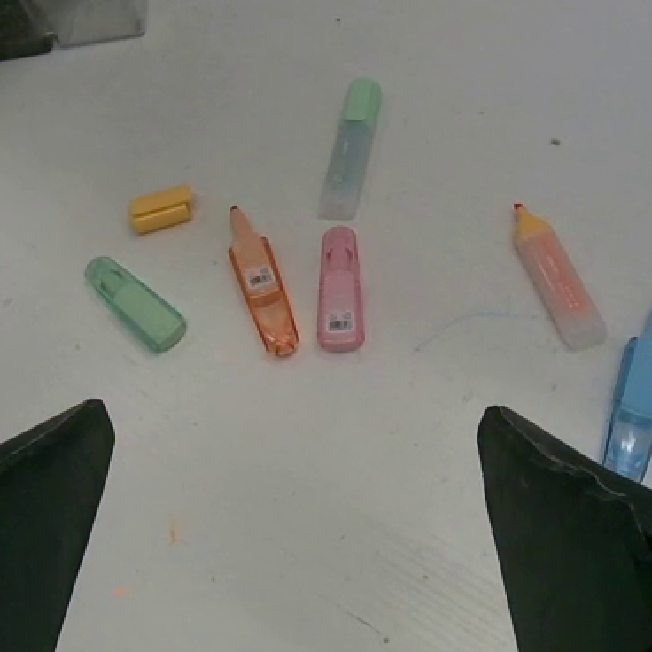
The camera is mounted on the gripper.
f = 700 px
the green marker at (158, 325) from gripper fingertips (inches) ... 11.0
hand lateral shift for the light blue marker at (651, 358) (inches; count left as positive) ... -7.0
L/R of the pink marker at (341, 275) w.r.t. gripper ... right
